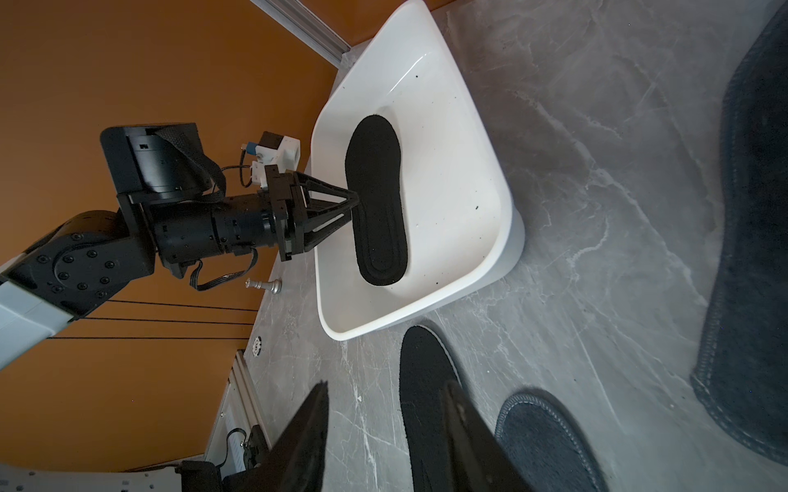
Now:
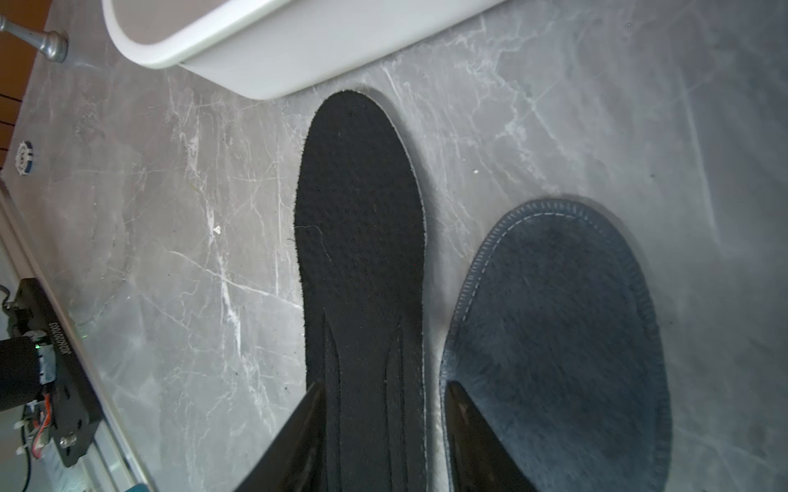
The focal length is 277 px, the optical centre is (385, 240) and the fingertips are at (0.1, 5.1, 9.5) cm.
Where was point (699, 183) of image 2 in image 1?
[599, 386]
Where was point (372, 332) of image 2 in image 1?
[449, 474]
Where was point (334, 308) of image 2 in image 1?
[426, 456]
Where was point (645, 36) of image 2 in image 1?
[551, 302]
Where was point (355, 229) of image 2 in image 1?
[431, 404]
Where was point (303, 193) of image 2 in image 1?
[402, 381]
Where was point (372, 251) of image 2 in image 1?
[442, 419]
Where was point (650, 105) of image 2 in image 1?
[563, 339]
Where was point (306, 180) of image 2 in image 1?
[403, 372]
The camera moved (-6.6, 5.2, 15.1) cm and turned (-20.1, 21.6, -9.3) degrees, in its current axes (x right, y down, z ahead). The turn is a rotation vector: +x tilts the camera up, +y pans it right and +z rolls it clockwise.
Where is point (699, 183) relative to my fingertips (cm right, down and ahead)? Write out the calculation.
Match in image 1: (599, 386)
Lens distortion: small
With the camera's turn undone = (599, 386) rotated by (20.1, -21.6, 9.3) degrees = (440, 280)
Shift in x = 440 - 699 = -259 px
Pixels from centre = 440 - 385 = 55 px
Depth = (focal length * move right - pixels from centre * move ahead) / shift = (277 * (-6.6) - 55 * 15.1) / (-259) = (-1828.2 - 830.5) / (-259) = -2658.7 / (-259) = 10.3 cm
Right of the camera ≈ 11.8 cm
Down from the camera ≈ -2.0 cm
From the fingertips = (right, down, depth) - fingertips = (11.8, -2.0, 10.3) - (0.1, 5.1, 9.5) = (11.7, -7.1, 0.8) cm
Would closing now pinch that exact spot? no
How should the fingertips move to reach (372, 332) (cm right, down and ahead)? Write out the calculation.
Match in image 1: (449, 474)
Lens distortion: small, but non-square pixels can throw off triangulation
Depth by eye ≈ 14.8 cm
Right of the camera ≈ -0.7 cm
Down from the camera ≈ 4.6 cm
From the fingertips = (right, down, depth) - fingertips = (-0.7, 4.6, 14.8) - (0.1, 5.1, 9.5) = (-0.8, -0.5, 5.3) cm
Would closing now pinch that exact spot? no
